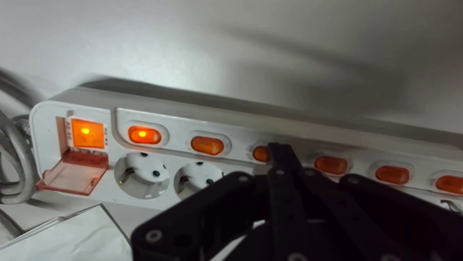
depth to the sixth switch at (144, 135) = 7 in
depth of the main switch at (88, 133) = 7 in
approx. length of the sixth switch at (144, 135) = 1 in
